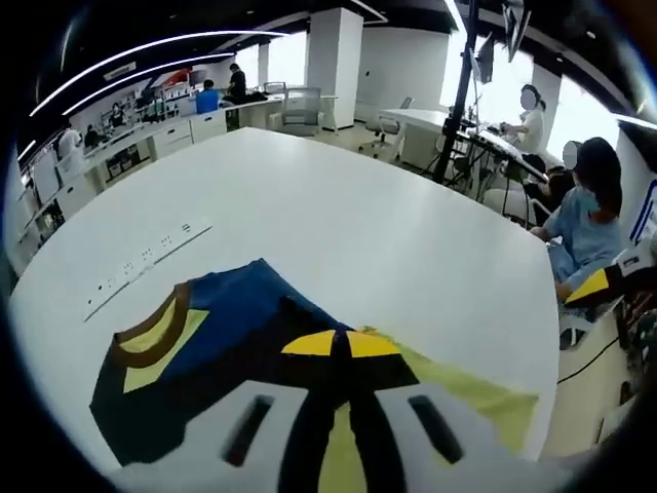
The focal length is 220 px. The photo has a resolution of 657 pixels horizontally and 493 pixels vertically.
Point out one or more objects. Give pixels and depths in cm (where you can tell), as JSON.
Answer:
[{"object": "garment", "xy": [216, 359], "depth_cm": 15.6}, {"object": "white power strip", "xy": [144, 269]}]

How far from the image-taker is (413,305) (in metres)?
0.228

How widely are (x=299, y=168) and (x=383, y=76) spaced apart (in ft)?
15.088

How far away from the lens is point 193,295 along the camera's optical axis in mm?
203

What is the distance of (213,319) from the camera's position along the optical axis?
0.186m

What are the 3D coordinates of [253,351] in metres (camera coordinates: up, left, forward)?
(-0.099, 0.078, 0.169)

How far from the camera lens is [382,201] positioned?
38.8 cm

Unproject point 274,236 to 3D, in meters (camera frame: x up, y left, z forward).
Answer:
(0.009, 0.089, 0.296)

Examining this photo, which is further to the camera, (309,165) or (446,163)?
(446,163)

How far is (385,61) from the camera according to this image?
10.636 feet

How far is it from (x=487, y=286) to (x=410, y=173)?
355 millimetres

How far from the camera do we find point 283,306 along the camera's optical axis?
0.681 ft

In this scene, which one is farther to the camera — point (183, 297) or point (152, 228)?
point (152, 228)

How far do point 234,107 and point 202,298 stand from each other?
7.683ft

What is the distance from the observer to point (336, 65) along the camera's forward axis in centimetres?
290.7

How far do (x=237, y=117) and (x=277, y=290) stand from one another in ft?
12.353

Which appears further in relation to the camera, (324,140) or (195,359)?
(324,140)

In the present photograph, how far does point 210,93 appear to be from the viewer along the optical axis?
5.117ft
